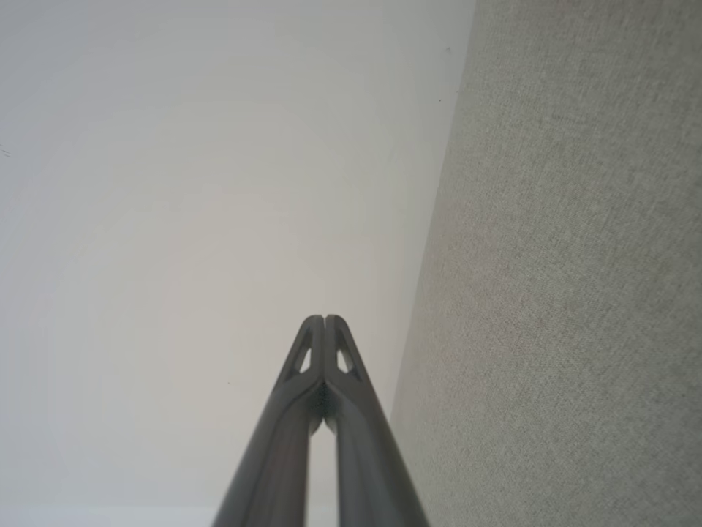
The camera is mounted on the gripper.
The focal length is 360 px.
point (430, 347) z-depth	33.0 centimetres
point (28, 159) z-depth	43.5 centimetres
point (211, 39) z-depth	42.8 centimetres
point (475, 167) z-depth	26.4 centimetres
